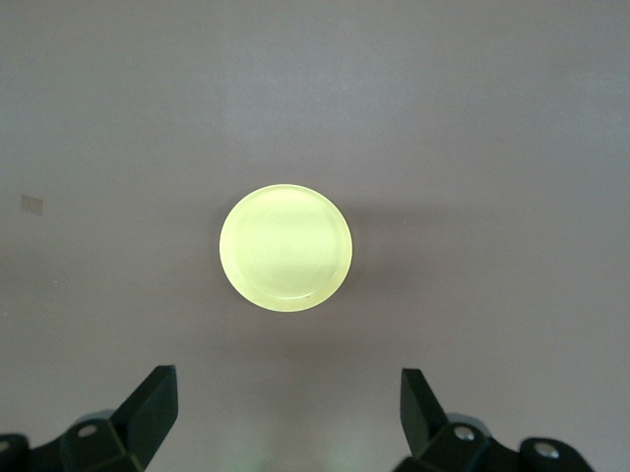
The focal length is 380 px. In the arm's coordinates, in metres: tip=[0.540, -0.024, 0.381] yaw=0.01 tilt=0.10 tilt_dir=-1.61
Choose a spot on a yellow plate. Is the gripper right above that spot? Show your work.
Yellow plate: at (285, 246)
Where the gripper would land: (308, 223)
Offset right in the image: about -0.032 m
Offset up in the image: about -0.033 m
Image right, in the arm's axes = (cos(yaw), sin(yaw)) = (cos(0.01), sin(0.01)) = (1.000, 0.010)
Image up, in the arm's axes = (-sin(yaw), cos(yaw)) = (-0.010, 1.000)
Move = offset right * image right + offset up * image up = -0.032 * (1.000, 0.010) + (-0.033) * (-0.010, 1.000) = (-0.032, -0.033) m
New position = tip + move = (0.540, -0.024) + (-0.032, -0.033) = (0.508, -0.057) m
Distance to move = sqrt((-0.032)^2 + (-0.033)^2) = 0.046 m
Lined up (within 0.02 m)? 0.046 >= 0.02, so no
